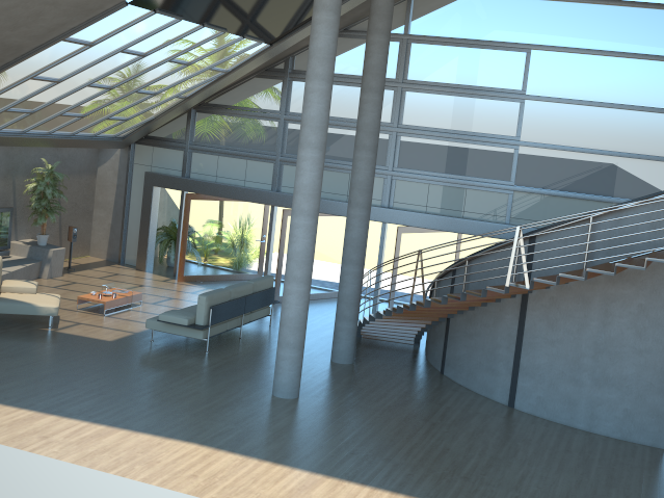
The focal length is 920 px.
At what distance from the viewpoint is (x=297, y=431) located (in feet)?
37.9

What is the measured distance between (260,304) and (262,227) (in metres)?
5.36

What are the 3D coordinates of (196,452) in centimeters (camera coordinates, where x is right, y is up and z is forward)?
(-152, -228, 1052)

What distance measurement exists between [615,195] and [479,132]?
2859mm

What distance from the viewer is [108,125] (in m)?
19.4

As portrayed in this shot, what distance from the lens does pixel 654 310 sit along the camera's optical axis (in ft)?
40.4

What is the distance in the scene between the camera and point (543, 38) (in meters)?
17.4

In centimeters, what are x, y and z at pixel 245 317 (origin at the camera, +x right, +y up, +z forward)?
(-150, -119, 1620)

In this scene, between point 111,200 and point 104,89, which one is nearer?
point 104,89

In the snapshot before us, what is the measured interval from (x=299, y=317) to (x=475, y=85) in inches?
290

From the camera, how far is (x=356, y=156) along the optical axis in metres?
14.6

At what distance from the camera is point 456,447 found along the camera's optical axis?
11622 mm

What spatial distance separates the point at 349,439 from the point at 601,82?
9.34 meters

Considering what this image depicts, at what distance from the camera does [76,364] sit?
1342 cm

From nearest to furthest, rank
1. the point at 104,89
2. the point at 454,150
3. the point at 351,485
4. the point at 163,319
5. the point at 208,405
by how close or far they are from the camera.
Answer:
the point at 351,485 → the point at 208,405 → the point at 163,319 → the point at 104,89 → the point at 454,150

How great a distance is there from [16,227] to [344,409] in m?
10.3

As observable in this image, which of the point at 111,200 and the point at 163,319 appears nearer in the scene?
the point at 163,319

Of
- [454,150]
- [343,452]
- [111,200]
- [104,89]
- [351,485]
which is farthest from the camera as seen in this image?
[111,200]

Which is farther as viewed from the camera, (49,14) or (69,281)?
(69,281)

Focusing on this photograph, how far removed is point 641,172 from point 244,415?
9.48 meters

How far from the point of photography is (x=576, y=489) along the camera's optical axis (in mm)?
10648

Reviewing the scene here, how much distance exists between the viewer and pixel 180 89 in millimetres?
18720

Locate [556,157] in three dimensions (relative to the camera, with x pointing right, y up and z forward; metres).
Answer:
(4.32, 1.76, 17.61)
